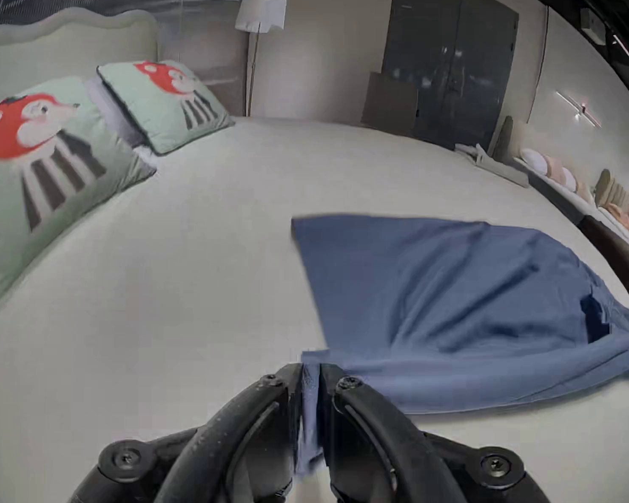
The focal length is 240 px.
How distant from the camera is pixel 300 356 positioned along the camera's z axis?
171 mm

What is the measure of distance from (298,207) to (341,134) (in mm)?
596

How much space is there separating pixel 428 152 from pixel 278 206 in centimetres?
75.1

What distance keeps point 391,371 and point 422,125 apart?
2821mm

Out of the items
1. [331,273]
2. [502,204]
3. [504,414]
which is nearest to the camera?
[504,414]

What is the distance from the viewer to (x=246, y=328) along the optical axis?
0.190 m

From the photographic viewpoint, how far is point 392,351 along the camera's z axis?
17.0cm

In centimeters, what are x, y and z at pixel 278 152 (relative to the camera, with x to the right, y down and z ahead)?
(-8.9, -25.0, 57.1)

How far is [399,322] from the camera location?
19.1cm

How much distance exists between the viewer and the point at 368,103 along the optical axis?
1484 millimetres

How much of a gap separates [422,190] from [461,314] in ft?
1.130

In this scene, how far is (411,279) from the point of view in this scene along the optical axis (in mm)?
233

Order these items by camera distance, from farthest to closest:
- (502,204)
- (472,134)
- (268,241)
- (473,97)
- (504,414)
1. (472,134)
2. (473,97)
3. (502,204)
4. (268,241)
5. (504,414)

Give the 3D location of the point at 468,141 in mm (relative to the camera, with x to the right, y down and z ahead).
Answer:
(1798, -1322, 2288)

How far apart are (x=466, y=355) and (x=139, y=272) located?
33.2 centimetres

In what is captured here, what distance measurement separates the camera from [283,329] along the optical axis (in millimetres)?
193

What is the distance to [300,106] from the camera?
2.218 meters

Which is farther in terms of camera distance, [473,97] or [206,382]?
[473,97]

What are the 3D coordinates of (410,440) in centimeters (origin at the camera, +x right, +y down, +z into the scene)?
(2.8, 5.3, 5.1)

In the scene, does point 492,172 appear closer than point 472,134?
Yes

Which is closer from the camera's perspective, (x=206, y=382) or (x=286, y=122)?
(x=206, y=382)

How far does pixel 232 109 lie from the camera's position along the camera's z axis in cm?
192.4

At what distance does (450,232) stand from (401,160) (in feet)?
1.277
